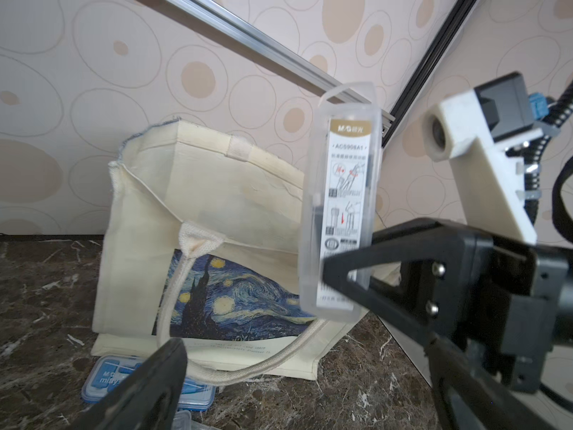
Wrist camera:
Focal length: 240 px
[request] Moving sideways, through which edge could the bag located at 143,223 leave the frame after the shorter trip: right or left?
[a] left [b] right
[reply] [a] left
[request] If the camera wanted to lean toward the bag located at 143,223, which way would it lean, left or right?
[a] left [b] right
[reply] [a] left
